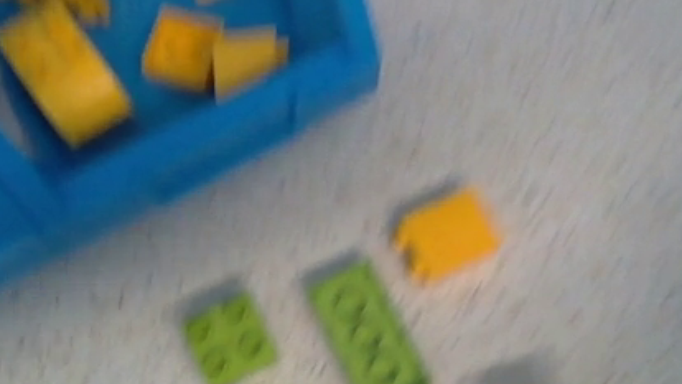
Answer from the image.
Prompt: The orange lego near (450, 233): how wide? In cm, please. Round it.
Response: 4 cm

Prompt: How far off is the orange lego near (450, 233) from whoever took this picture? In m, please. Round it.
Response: 0.29 m

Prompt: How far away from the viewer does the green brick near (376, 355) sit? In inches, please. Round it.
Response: 11 in

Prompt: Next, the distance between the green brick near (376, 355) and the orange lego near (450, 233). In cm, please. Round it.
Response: 6 cm

